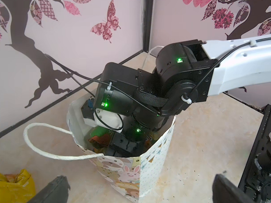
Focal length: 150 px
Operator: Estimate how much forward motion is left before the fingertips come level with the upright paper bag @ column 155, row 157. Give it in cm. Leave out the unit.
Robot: 15.0
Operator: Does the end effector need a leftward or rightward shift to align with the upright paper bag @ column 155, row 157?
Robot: right
